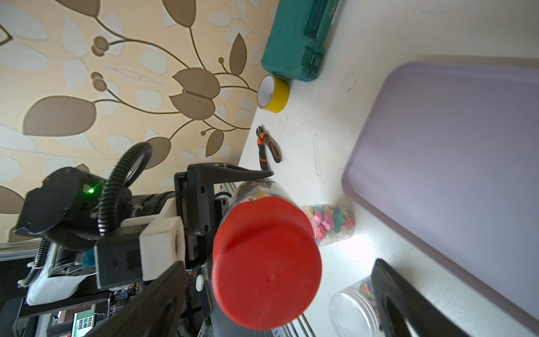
Query: To get to the jar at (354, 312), which way along the depth axis does the red lid move, closer to the camera or farther from it?
Result: Farther.
Query: Relative to the red lid, tell me if the jar is right or left in the image.
Result: Right.
